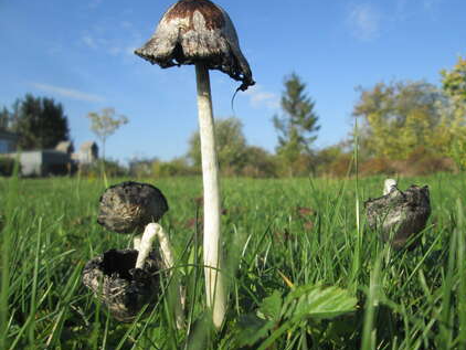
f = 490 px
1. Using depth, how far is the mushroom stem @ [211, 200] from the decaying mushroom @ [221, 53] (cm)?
approx 7.8 cm
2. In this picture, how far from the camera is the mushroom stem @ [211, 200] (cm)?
It's roughly 26.4 cm from the lens.
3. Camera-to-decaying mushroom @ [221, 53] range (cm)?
That's 25.6 cm.
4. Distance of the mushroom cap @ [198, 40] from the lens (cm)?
Somewhere near 25.3 cm.
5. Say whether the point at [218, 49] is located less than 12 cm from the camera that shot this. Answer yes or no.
no
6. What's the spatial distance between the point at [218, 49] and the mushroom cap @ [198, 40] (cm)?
Looks like 1.1 cm.
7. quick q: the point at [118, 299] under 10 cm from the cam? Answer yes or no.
no
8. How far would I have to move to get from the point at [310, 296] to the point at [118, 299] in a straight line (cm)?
Estimated: 10.2 cm.
